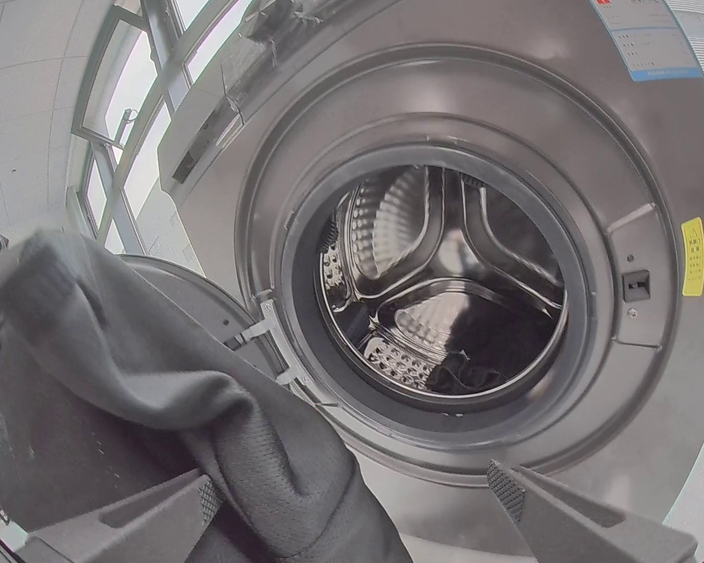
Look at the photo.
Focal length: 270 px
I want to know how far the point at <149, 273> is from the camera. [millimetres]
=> About 277 mm.
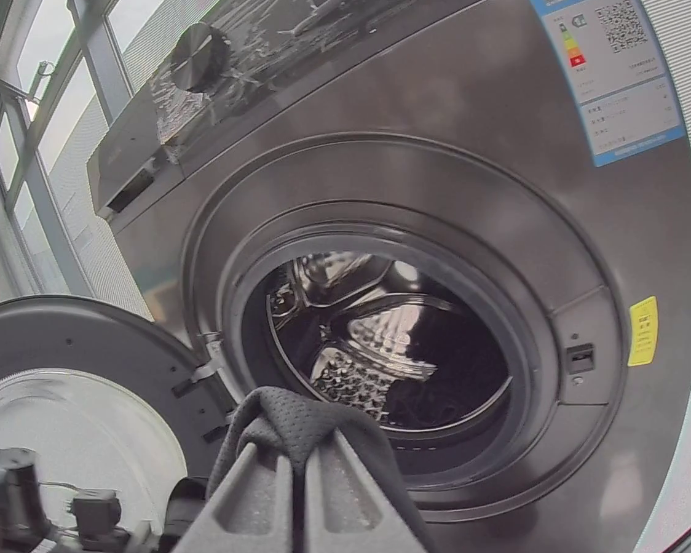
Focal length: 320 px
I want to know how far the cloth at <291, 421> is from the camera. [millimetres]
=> About 81 mm.
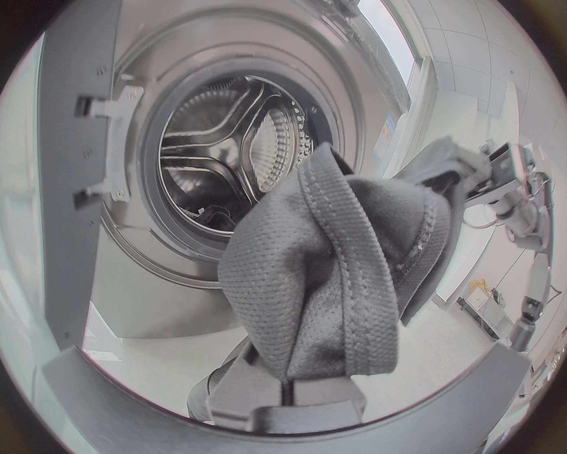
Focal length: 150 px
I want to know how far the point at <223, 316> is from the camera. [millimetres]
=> About 344 mm.
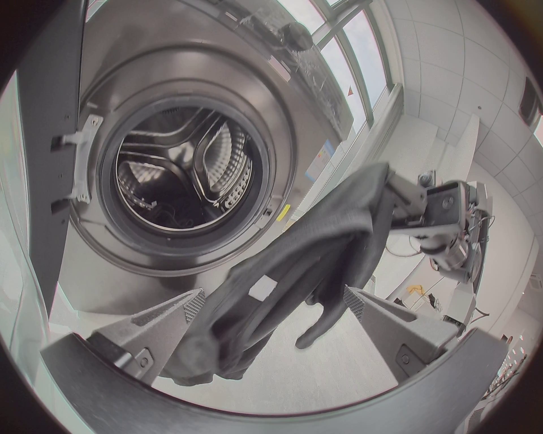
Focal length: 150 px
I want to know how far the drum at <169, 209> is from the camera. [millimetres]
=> About 341 mm.
